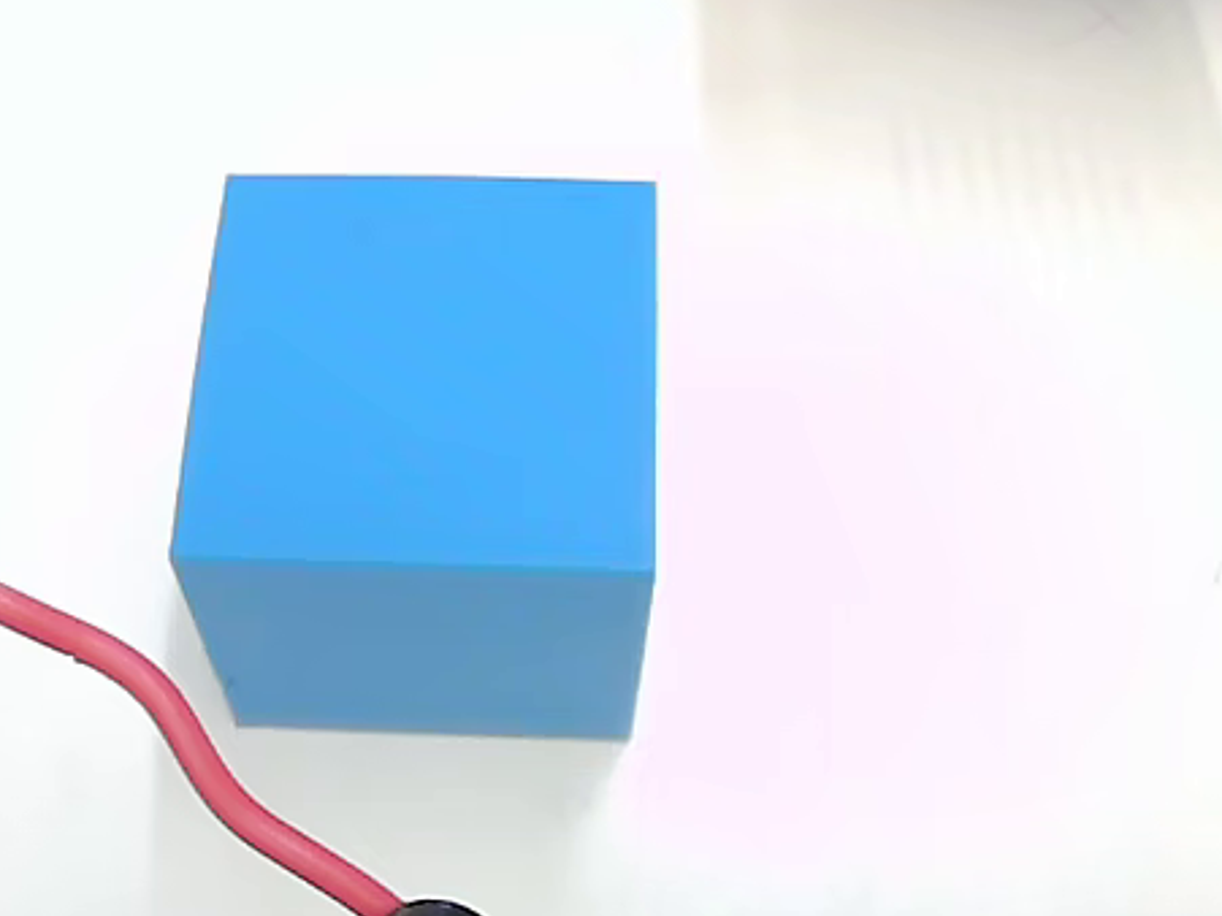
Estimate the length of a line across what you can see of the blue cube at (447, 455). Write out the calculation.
Real size: about 5.3 cm
Endpoints: (185, 448), (654, 461)
Size in the image = sqrt((654 - 185)^2 + (461 - 448)^2) = 469 px
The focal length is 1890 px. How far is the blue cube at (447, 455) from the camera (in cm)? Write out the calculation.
Distance from the camera = focal length * real size / size in the image = 1890 * 5.3 / 469 = 21.4 cm
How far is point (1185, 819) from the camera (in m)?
0.254
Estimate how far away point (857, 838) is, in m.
0.249
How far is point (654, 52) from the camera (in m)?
0.307
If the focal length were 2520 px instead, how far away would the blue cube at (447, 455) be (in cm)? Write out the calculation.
Distance from the camera = focal length * real size / size in the image = 2520 * 5.3 / 469 = 28.5 cm
